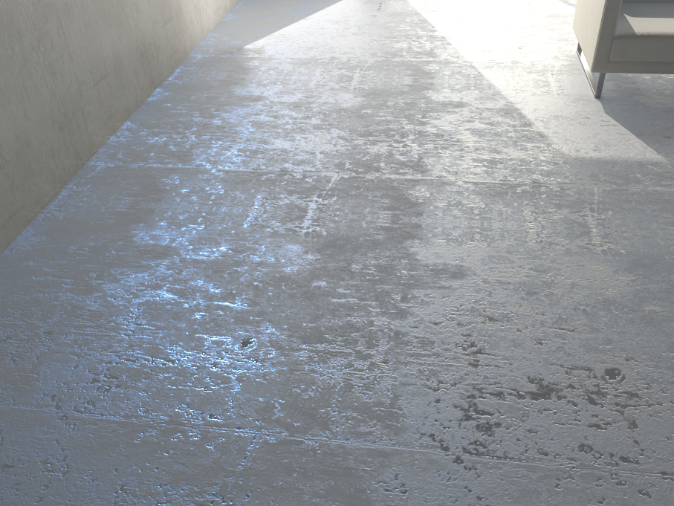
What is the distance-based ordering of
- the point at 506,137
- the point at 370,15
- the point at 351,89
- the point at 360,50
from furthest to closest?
1. the point at 370,15
2. the point at 360,50
3. the point at 351,89
4. the point at 506,137

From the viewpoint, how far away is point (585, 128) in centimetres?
351

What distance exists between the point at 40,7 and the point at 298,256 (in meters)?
1.61

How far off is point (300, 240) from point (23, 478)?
1.36 metres

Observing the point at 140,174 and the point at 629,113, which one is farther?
the point at 629,113

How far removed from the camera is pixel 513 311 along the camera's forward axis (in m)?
2.35

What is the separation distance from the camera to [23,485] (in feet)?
6.00

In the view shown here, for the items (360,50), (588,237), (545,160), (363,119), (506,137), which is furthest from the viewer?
(360,50)

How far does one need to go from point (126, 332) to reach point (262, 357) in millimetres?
516

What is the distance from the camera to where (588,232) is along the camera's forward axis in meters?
2.74

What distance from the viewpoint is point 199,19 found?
4814 mm

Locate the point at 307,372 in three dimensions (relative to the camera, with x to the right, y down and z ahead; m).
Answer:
(-0.10, 0.39, 2.14)

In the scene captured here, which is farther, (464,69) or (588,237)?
(464,69)

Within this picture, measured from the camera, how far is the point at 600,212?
2850mm

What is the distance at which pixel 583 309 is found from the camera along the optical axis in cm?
235

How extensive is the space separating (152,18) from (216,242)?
1992mm

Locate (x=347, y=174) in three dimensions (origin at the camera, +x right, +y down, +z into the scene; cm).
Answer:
(5, -38, 319)

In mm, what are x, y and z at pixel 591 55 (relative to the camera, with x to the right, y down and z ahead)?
(1436, -1117, 3750)

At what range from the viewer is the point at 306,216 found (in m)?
2.90

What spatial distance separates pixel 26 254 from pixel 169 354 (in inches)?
37.3

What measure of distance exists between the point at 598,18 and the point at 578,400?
2.46m

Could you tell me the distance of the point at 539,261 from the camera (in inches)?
102

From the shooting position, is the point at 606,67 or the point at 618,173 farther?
the point at 606,67
